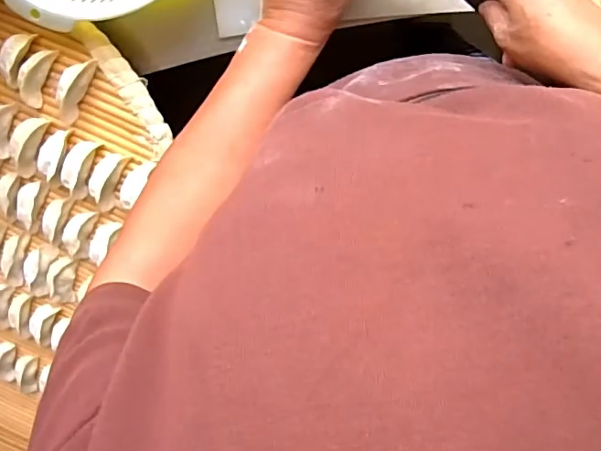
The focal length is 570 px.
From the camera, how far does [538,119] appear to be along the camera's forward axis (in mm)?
220

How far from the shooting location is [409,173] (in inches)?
8.34

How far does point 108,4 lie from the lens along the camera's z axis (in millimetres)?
420

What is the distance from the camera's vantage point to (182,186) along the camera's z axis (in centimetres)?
34.9

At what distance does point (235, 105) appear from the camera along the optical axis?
0.38 m

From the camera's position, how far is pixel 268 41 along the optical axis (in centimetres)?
40.1

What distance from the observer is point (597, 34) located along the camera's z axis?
0.28 meters

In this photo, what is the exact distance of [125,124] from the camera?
1.589 ft

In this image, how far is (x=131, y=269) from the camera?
0.32 meters

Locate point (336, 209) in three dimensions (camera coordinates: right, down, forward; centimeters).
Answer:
(1.3, -0.6, 20.8)
